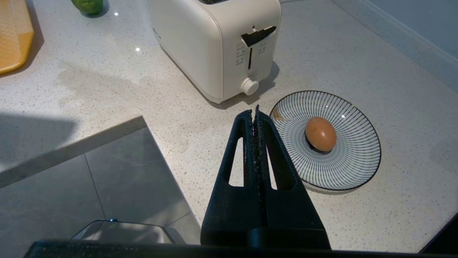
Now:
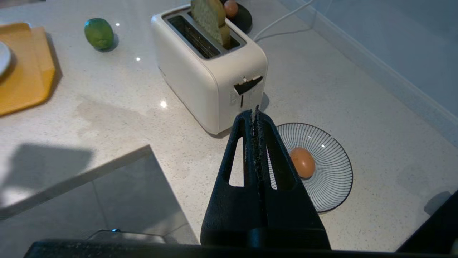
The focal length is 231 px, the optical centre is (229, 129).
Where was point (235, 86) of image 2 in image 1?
[243, 35]
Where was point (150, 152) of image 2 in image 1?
[143, 124]
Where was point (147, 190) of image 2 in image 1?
[147, 179]
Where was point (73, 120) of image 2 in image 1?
[54, 88]
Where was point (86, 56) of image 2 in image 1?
[72, 22]
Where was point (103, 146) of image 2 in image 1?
[88, 116]
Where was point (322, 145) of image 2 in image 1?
[343, 116]
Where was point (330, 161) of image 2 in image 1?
[352, 134]
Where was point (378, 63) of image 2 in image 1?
[401, 30]
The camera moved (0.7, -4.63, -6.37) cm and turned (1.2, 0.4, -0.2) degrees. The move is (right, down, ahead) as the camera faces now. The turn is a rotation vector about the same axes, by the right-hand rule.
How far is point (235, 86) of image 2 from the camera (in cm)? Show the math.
Match in image 1: (243, 35)
Lens distortion: small
Corrected for the turn = (243, 35) rotated by (-1.2, -0.4, 0.2) degrees = (242, 41)
Disparity in y = 41 - 86 = -45 px
Pixels from centre = 41 - 129 = -88 px
Depth = (focal length · move down - pixels from centre · move ahead) / disparity = (231 · (-4.63) - (-88) · (-6.37)) / (-45) = (-1069.53 - 560.56) / (-45) = -1630.09 / (-45) = 36.2 cm
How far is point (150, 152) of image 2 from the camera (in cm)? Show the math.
Match in image 1: (143, 124)
Lens distortion: small
Corrected for the turn = (143, 124) rotated by (-1.2, -0.4, 0.2) degrees = (141, 129)
Disparity in y = 129 - 152 = -23 px
Pixels from centre = 129 - 129 = 0 px
Depth = (focal length · move down - pixels from centre · move ahead) / disparity = (231 · (-4.63) - 0 · (-6.37)) / (-23) = (-1069.53 - 0) / (-23) = -1069.53 / (-23) = 46.5 cm
